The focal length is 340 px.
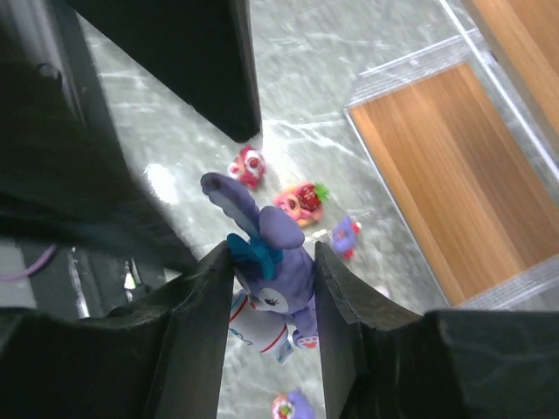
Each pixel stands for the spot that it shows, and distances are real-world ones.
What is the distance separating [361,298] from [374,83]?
0.465 meters

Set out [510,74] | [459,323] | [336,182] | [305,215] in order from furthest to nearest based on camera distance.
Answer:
[336,182]
[305,215]
[510,74]
[459,323]

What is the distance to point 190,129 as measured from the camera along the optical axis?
47.3cm

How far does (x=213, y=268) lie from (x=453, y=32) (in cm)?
56.6

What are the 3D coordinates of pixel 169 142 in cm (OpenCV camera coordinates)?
(-15.9, -8.9, 46.9)

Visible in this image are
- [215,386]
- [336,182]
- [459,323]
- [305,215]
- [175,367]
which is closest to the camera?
[459,323]

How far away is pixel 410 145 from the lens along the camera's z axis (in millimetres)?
460

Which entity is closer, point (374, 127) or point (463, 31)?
point (374, 127)

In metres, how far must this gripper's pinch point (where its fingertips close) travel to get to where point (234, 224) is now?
0.303

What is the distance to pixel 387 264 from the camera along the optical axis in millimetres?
439

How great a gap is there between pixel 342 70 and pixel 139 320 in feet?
1.631

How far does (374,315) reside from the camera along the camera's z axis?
0.072 meters

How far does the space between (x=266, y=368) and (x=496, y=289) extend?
0.982 feet

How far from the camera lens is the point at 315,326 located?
0.142 metres

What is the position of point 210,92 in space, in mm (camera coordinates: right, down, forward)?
(-24, -36, 107)

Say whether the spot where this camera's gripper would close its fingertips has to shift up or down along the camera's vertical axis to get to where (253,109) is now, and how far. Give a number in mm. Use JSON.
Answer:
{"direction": "up", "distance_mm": 49}

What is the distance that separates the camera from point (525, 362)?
3.1 cm

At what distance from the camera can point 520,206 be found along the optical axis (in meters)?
0.445

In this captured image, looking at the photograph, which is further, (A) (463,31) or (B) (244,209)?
(A) (463,31)

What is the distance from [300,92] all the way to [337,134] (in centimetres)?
8.2

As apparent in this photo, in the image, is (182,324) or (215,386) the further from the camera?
(215,386)

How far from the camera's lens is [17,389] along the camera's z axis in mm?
34

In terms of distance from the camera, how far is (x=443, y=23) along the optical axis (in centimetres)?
51.6

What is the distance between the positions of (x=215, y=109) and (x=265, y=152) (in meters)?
0.358

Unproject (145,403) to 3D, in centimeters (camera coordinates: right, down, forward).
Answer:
(-2.6, 3.6, 6.2)

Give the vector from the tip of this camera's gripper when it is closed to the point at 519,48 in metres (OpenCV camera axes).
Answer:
(0.157, -0.122, 0.071)

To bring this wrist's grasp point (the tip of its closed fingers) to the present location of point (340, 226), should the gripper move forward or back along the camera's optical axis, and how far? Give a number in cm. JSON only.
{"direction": "forward", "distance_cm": 25.4}
